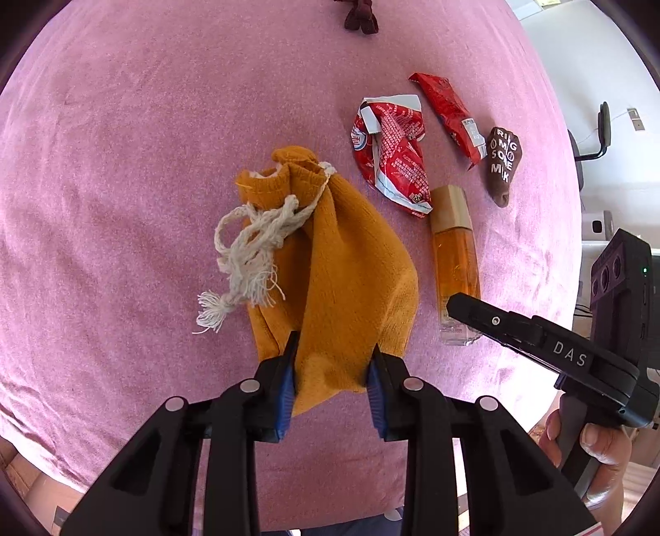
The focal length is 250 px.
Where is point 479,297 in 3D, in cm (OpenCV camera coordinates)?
(11.9, 1.8, 17.8)

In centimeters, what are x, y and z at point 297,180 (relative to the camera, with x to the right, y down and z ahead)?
(-1.4, -3.8, 9.6)

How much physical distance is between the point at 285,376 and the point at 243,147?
0.139 metres

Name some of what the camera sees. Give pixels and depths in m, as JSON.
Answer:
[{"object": "mustard drawstring pouch", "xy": [342, 264], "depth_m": 0.095}]

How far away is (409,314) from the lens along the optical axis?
110mm

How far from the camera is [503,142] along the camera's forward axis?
19.9 centimetres

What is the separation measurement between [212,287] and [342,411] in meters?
0.131

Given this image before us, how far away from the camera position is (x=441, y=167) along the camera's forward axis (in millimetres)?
197

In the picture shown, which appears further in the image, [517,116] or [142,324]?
[517,116]

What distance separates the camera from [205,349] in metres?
0.142

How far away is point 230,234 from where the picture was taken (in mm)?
142

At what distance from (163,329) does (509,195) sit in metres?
0.336

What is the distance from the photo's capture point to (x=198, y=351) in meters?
0.140

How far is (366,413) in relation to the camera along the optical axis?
18.2 cm

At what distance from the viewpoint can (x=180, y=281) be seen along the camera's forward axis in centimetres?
13.6

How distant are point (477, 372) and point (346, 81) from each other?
1.011 ft

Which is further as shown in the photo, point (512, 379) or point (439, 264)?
point (512, 379)

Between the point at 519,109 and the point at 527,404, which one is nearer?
the point at 519,109
